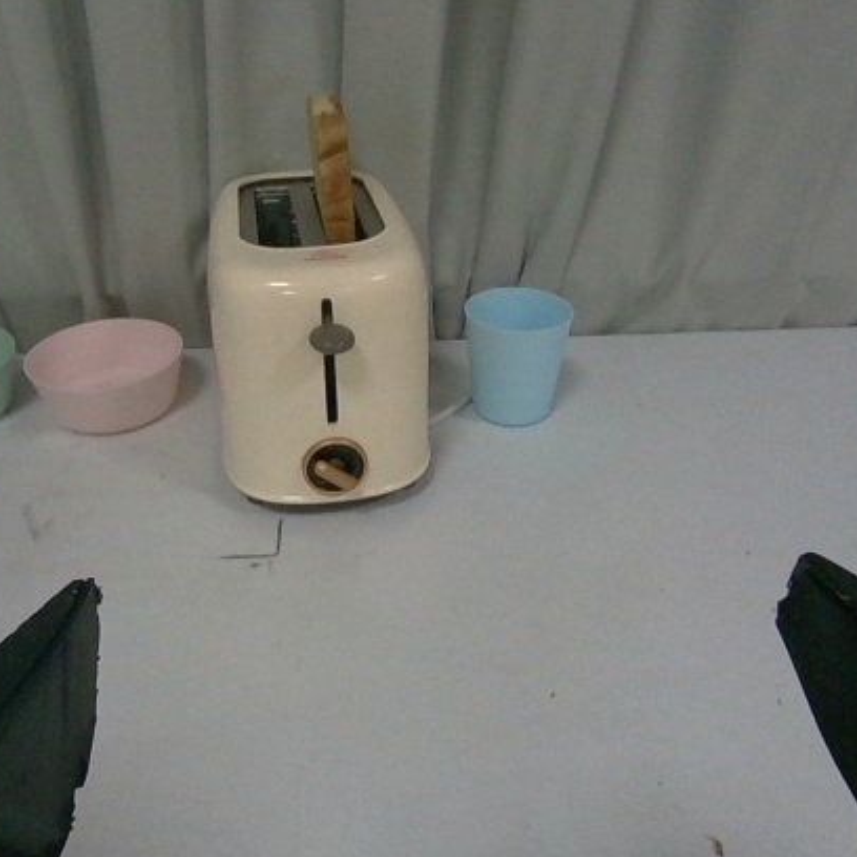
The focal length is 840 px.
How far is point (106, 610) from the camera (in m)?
0.460
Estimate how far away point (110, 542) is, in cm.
51.0
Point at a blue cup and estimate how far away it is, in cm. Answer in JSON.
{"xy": [517, 349], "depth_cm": 57.6}
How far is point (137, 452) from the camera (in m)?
0.595
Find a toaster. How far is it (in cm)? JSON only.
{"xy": [322, 328], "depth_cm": 45.2}
